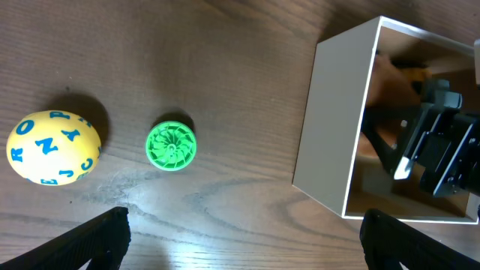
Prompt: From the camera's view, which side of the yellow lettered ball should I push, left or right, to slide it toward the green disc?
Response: left

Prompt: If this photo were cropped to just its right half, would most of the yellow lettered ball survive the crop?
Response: no

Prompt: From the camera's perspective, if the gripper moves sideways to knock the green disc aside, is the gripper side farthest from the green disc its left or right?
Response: right

